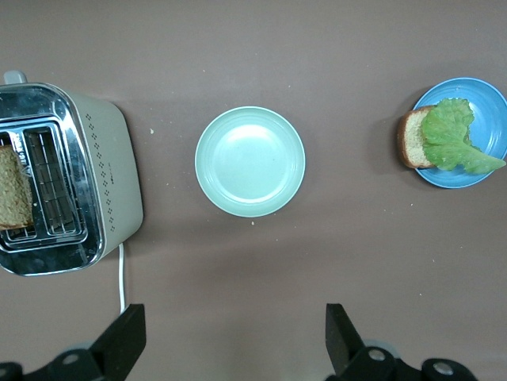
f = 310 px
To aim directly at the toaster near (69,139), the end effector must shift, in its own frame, up.
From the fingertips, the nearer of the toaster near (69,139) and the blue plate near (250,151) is the toaster.
